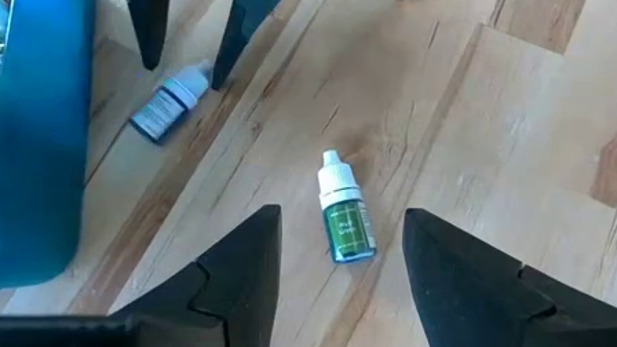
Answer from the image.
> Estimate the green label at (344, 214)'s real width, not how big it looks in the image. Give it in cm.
1.8 cm
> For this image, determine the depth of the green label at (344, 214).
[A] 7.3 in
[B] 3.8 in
[A] 7.3 in
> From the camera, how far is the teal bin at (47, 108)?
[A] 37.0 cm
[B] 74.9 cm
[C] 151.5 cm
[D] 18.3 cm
[D] 18.3 cm
